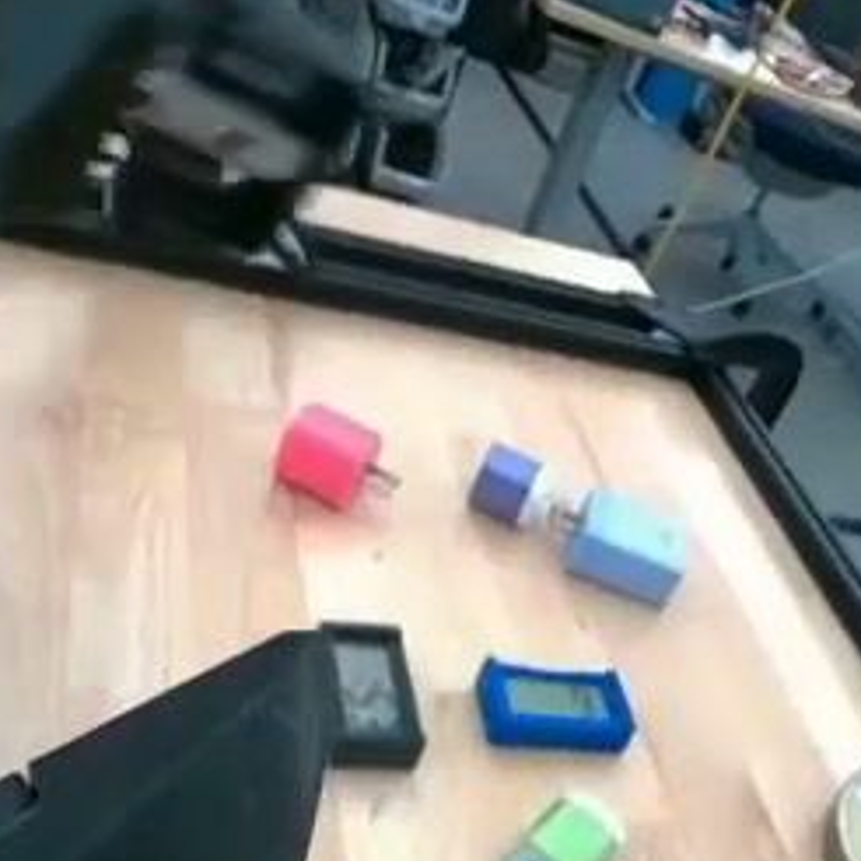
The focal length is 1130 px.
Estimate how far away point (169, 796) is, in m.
0.074
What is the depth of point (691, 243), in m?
3.419
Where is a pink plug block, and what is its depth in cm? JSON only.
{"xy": [330, 446], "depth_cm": 52.1}
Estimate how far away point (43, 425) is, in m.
0.498
